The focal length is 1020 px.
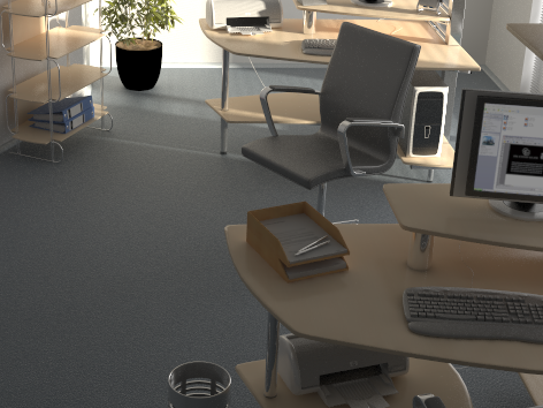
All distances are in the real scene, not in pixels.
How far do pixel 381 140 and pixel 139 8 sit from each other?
10.5ft

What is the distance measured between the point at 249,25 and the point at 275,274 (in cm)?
294

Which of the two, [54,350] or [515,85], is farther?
[515,85]

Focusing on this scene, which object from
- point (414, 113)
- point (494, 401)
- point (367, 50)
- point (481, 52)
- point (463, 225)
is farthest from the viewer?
point (481, 52)

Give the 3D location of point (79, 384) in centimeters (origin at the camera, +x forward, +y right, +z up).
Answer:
(396, -74, -70)

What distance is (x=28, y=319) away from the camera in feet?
14.3

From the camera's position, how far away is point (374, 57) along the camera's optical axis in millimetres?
4809

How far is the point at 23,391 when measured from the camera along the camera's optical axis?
154 inches

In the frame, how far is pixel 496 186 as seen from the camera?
3.39 metres

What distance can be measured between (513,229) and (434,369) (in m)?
0.64

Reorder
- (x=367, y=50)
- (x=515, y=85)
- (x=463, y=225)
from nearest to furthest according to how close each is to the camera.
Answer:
(x=463, y=225) < (x=367, y=50) < (x=515, y=85)

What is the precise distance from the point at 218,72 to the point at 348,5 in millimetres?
1845

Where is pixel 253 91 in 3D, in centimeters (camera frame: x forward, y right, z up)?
(717, -13, 79)

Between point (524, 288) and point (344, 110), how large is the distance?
184 centimetres

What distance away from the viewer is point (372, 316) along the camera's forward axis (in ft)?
10.2

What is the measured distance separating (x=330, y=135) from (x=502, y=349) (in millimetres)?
2258

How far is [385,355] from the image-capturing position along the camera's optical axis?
3556 millimetres

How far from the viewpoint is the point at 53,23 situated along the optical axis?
20.6 feet

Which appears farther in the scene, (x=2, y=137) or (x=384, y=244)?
(x=2, y=137)

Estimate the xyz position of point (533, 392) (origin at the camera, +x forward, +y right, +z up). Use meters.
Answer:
(3.83, 0.96, -0.69)

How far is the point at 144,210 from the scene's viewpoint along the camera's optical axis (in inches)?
211

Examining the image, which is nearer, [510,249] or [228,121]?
[510,249]

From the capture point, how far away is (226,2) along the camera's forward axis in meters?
5.90
